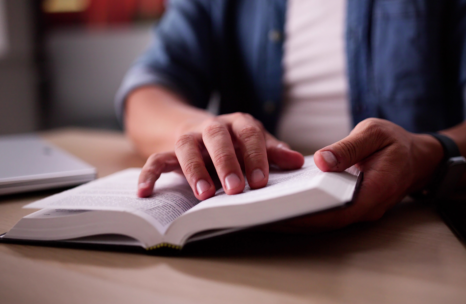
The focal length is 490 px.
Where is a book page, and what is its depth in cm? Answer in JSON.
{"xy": [127, 198], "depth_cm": 39.0}
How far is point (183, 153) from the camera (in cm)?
41.2
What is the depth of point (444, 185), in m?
0.445
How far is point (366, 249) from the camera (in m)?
0.364
